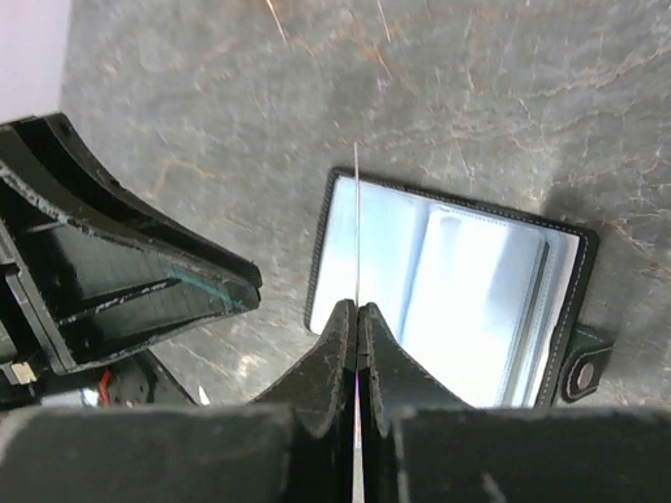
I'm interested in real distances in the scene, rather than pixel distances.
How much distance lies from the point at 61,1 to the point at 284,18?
1.400ft

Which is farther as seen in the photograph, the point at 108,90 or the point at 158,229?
the point at 108,90

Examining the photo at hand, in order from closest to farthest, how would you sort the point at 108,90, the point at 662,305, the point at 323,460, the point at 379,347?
the point at 323,460, the point at 379,347, the point at 662,305, the point at 108,90

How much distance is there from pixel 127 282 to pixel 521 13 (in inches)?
8.33

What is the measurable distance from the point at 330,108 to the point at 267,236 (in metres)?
0.099

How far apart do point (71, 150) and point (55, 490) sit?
8.77 inches

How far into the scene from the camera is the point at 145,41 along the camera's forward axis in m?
0.474

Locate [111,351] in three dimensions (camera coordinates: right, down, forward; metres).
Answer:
(-0.097, 0.043, 0.225)

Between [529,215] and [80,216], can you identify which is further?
[529,215]

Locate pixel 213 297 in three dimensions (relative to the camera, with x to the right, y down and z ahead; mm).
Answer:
(-55, 21, 233)

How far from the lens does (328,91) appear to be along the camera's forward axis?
314mm

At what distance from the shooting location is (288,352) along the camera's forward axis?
345mm

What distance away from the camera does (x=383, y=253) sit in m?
0.274

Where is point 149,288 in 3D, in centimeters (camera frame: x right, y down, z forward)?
(-7.9, 1.6, 22.2)

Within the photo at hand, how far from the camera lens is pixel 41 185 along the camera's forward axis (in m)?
0.194

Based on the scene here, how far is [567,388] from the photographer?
212 mm

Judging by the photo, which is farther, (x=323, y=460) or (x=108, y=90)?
(x=108, y=90)

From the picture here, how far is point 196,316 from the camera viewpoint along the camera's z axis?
0.234m

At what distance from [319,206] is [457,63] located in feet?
0.393

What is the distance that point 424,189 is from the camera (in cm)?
26.7

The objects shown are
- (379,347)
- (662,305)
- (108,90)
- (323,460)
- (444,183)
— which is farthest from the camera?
(108,90)

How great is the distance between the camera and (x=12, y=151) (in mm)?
190

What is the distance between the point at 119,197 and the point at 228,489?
22.3cm
